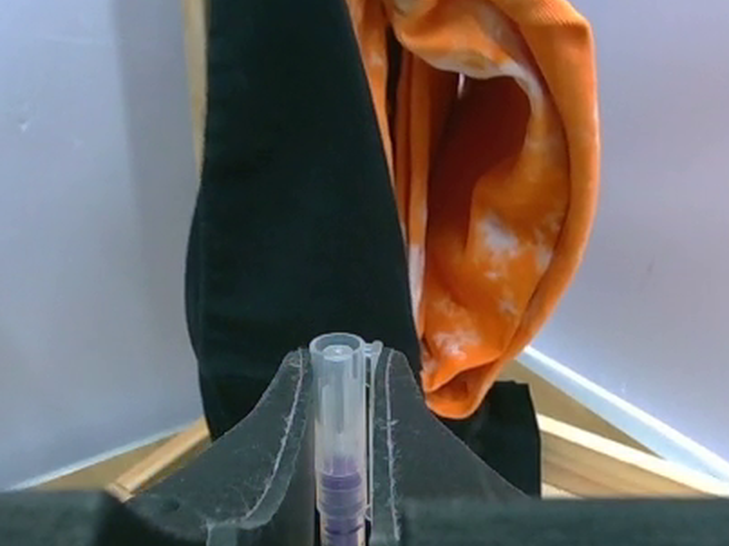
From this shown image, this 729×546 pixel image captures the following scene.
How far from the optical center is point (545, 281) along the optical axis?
33.2cm

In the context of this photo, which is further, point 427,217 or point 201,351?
point 427,217

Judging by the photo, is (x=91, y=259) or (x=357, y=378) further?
(x=91, y=259)

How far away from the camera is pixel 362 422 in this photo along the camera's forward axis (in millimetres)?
148

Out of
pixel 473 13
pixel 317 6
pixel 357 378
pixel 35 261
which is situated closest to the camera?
pixel 357 378

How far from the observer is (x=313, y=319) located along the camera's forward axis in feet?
0.68

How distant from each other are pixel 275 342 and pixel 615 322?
0.48 metres

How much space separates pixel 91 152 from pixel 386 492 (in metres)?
0.48

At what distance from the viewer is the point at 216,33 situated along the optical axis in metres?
0.18

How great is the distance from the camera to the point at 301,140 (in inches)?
7.51

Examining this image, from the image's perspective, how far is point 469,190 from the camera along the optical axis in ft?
1.17

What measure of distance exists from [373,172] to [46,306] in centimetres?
40.7

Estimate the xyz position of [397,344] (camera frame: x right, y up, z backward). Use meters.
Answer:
(0.010, -0.022, -0.220)

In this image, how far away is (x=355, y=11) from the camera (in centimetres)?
23.2

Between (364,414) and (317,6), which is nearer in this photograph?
(364,414)

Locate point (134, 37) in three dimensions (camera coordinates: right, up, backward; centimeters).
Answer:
(-15.7, 16.1, -48.7)

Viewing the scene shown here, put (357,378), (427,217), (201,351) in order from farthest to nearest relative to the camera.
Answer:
(427,217) > (201,351) > (357,378)

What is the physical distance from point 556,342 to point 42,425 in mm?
465

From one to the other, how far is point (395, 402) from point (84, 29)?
1.445 ft

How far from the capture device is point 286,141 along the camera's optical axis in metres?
0.19

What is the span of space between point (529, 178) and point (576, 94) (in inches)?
2.24

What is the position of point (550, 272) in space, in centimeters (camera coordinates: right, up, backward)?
(8.6, 0.0, -32.6)

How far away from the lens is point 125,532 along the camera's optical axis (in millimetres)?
41
